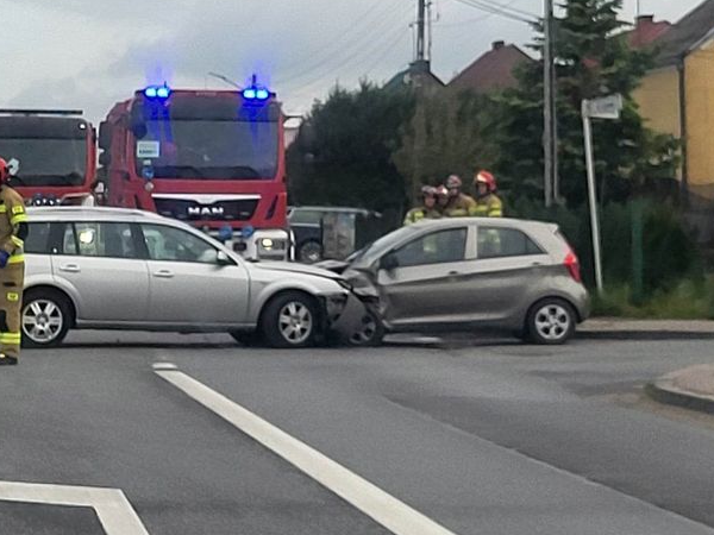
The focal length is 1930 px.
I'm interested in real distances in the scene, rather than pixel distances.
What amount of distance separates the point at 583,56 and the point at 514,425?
44409 millimetres

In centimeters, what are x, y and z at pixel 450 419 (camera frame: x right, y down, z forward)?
(68, 111, 1418)

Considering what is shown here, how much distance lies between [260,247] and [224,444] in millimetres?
15248

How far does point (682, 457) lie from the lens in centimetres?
1218

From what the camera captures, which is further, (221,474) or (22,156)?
(22,156)

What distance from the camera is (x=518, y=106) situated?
5589 centimetres

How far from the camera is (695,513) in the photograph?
9995 millimetres

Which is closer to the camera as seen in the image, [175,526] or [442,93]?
[175,526]

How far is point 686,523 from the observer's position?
31.6 ft

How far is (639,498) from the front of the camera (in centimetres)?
1047

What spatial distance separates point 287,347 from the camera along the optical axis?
68.3ft

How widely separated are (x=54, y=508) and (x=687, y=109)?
5626 cm

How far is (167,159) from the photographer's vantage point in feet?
90.9

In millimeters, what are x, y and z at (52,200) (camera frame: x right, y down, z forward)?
(-4749, -1051, 30193)

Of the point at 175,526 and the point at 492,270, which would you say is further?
the point at 492,270

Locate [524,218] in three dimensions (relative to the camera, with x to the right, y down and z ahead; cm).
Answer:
(248, -73, 2856)

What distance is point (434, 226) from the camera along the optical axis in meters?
21.4

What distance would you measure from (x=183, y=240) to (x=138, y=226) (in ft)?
1.65

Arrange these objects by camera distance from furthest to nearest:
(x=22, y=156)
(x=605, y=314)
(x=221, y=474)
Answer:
(x=22, y=156) > (x=605, y=314) > (x=221, y=474)

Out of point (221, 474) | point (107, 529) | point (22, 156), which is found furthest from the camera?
point (22, 156)

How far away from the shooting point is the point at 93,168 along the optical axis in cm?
3089

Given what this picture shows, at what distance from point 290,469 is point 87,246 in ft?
30.8

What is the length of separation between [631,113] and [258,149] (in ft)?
96.1
